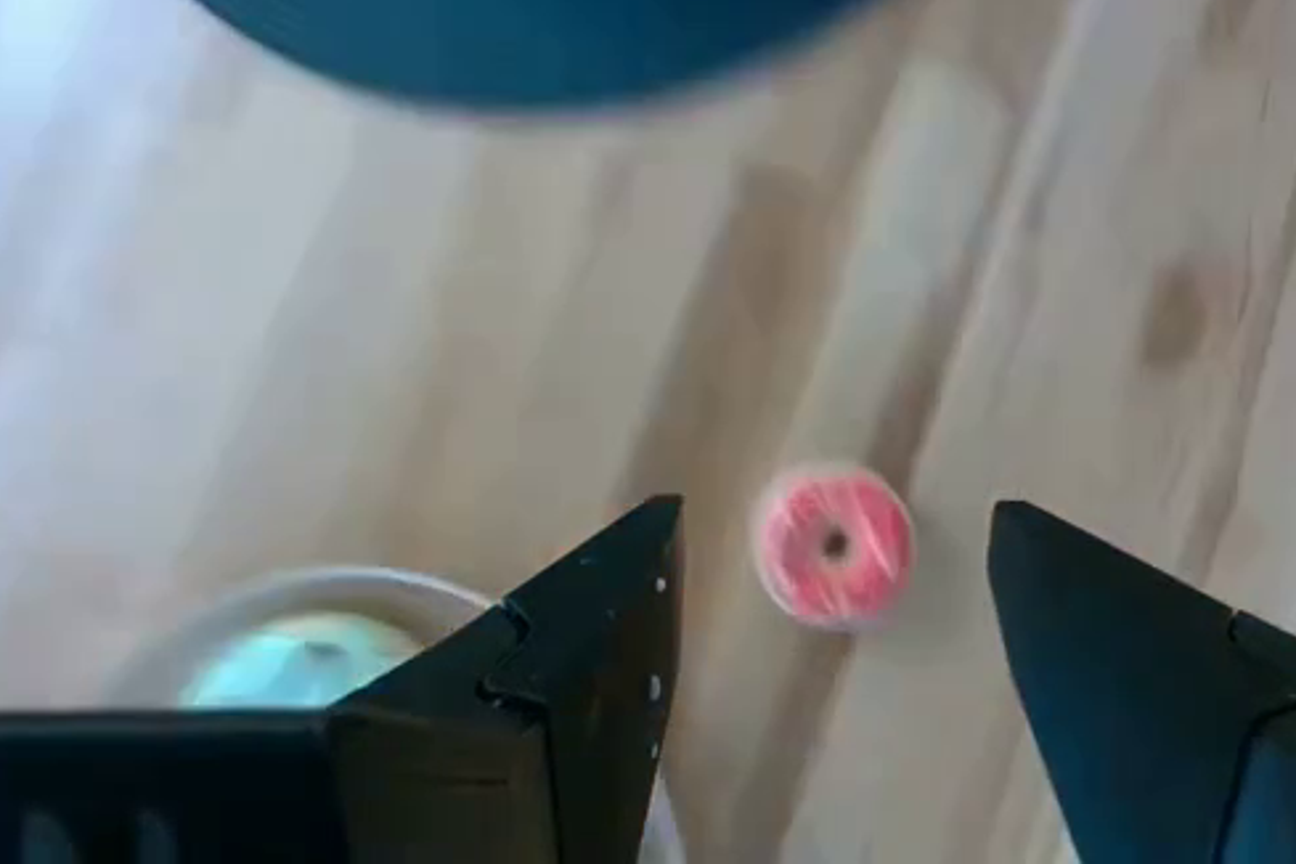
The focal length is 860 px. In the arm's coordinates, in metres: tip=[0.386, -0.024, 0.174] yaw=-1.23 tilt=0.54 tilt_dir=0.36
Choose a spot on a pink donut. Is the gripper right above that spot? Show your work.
Pink donut: pixel (833, 528)
Going straight down, the gripper lands at: (822, 551)
Offset right in the picture ~ 0.004 m
Offset up in the picture ~ 0.007 m
Picture right, in the arm's axes = (cos(yaw), sin(yaw)) = (cos(-1.23), sin(-1.23)) = (0.334, -0.942)
Picture up, in the arm's axes = (-sin(yaw), cos(yaw)) = (0.942, 0.334)
Move = offset right * picture right + offset up * picture up = 0.004 * (0.334, -0.942) + 0.007 * (0.942, 0.334) = (0.008, -0.001) m
New position = tip + move = (0.386, -0.024) + (0.008, -0.001) = (0.394, -0.025) m
Length of the move = sqrt(0.008**2 + (-0.001)**2) = 0.008 m
Lined up (within 0.02 m)? 0.008 < 0.02, so yes
